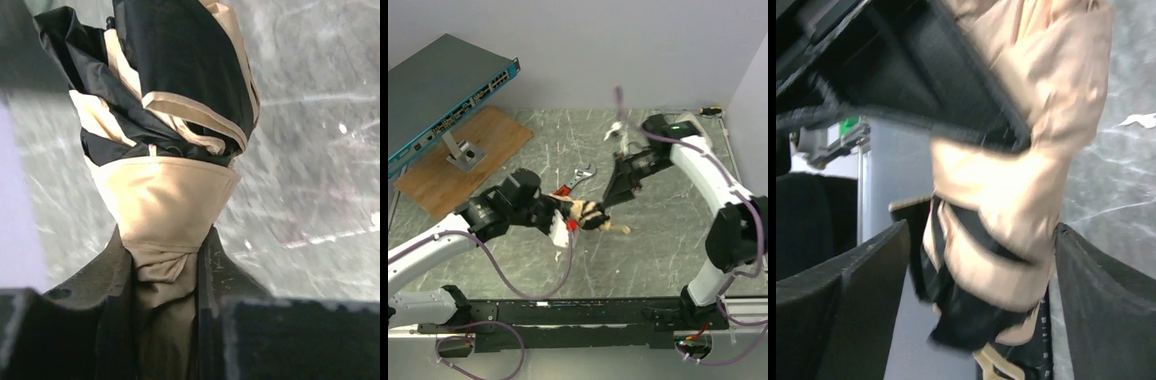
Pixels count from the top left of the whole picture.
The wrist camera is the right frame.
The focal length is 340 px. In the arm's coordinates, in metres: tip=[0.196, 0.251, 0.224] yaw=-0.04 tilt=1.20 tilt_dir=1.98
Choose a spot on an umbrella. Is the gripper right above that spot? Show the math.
Umbrella: pixel (1025, 182)
Where the gripper would land: (981, 231)
Gap right in the picture ≈ 0.026 m
Gap up in the picture ≈ 0.018 m
Picture right, in the arm's axes = (cos(yaw), sin(yaw)) = (cos(-0.04), sin(-0.04)) = (0.999, -0.040)
Picture up, in the arm's axes = (-sin(yaw), cos(yaw)) = (0.040, 0.999)
Move = gap right × picture right + gap up × picture up = 0.026 × (0.999, -0.040) + 0.018 × (0.040, 0.999) = (0.027, 0.017) m
New position = tip + move = (0.196, 0.251) + (0.027, 0.017) = (0.223, 0.268) m
Length of the move = √(0.027² + 0.017²) = 0.032 m
Lined up (within 0.02 m)? 0.032 ≥ 0.02, so no
